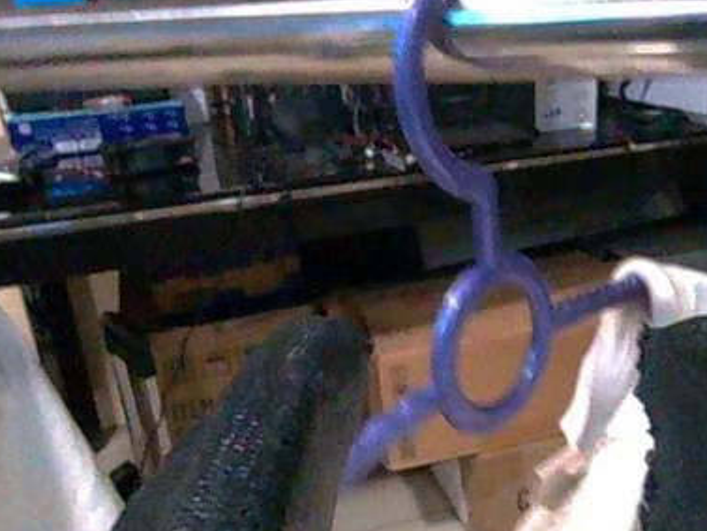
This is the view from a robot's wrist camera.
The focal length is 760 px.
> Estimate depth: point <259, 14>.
16.4 centimeters
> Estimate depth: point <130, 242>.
94.4 centimeters
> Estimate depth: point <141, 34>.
17.5 centimeters
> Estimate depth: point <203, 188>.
97.7 centimeters
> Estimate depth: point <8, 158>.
115.2 centimeters
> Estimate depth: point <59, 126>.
127.7 centimeters
